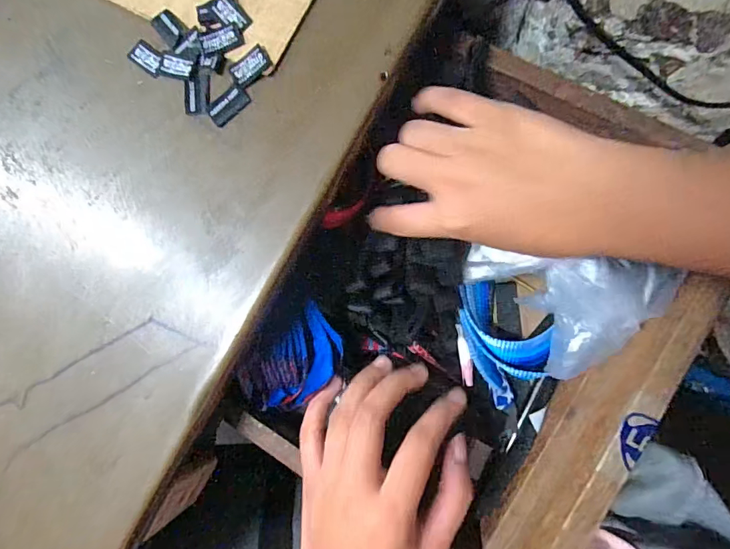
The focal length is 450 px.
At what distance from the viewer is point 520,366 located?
30.8 centimetres

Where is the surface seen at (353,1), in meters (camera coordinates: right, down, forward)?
(-0.007, -0.156, 0.259)

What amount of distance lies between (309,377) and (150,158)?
0.548 ft

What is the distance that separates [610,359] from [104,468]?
0.31m

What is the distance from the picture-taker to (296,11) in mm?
262

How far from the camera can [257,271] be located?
0.25 m

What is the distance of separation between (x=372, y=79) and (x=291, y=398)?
7.96 inches

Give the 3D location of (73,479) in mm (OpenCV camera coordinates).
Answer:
(-172, 121, 265)

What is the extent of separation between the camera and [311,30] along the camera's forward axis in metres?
0.26

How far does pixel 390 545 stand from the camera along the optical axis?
225mm

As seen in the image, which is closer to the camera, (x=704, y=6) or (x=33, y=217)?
(x=704, y=6)

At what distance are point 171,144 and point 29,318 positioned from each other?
137mm

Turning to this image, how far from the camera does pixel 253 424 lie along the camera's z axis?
0.29m

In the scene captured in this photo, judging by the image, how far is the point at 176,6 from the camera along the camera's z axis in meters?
0.28

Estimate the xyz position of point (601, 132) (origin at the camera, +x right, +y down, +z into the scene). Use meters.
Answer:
(0.151, -0.090, 0.288)

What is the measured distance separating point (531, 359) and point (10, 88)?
0.39 meters

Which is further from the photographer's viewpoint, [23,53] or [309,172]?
[23,53]

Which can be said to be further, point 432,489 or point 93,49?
point 93,49

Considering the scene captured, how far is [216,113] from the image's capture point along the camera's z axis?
264 mm

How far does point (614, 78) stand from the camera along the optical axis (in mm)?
329

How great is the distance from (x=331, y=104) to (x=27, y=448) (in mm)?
272
